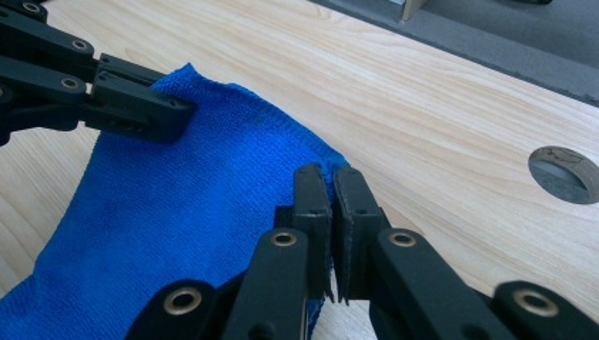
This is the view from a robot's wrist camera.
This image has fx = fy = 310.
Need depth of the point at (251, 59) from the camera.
The camera is 30.1 cm from the point at (251, 59).
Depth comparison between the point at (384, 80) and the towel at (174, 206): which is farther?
I think the point at (384, 80).
